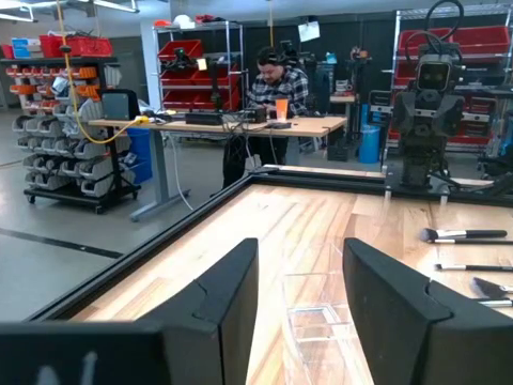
Question: In the camera on the hand, the container seen at <316, 321> is how much up or down from the gripper center line?
Answer: 195 mm down.

Question: How much reach is still needed along the approach axis to get level with the container seen at <316, 321>?
Answer: 204 mm.

Question: Could you tell me how far to the left or right the container seen at <316, 321> is from the fingers?
Answer: 38 mm right.

